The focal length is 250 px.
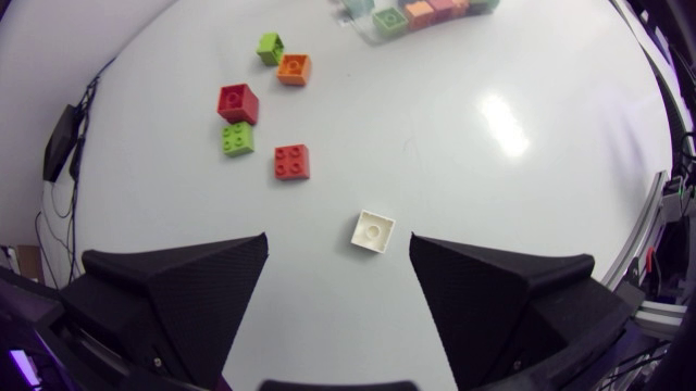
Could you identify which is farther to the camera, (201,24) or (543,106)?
(201,24)

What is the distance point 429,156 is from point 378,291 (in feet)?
0.476

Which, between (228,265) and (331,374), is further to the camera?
(331,374)

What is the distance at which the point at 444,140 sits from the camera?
0.241 m

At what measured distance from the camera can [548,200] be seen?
0.211 meters

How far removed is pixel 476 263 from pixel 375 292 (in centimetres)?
18.8

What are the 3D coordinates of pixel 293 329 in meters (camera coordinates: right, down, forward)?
(-0.048, 0.164, 0.226)

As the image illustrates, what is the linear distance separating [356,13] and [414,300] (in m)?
0.358

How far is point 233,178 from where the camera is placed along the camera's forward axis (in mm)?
265

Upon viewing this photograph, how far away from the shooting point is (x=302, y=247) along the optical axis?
9.49 inches

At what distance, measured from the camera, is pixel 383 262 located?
228 millimetres

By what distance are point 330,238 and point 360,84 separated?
0.171m

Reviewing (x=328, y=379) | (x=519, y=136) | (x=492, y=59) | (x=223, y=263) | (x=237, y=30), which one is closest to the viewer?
(x=223, y=263)

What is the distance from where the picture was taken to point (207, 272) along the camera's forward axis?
0.061 meters

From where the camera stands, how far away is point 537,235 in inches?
8.13

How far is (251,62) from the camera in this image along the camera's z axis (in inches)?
11.48

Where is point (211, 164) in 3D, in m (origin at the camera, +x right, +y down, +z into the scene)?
(-0.154, -0.015, 0.272)

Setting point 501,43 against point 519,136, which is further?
point 501,43

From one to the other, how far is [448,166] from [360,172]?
0.092 metres

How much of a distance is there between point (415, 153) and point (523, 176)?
0.438ft

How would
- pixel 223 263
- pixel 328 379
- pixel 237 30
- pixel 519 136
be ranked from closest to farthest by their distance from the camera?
pixel 223 263 → pixel 328 379 → pixel 519 136 → pixel 237 30

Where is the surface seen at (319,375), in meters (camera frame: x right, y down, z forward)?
(-0.021, 0.223, 0.211)

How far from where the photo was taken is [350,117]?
0.258 meters
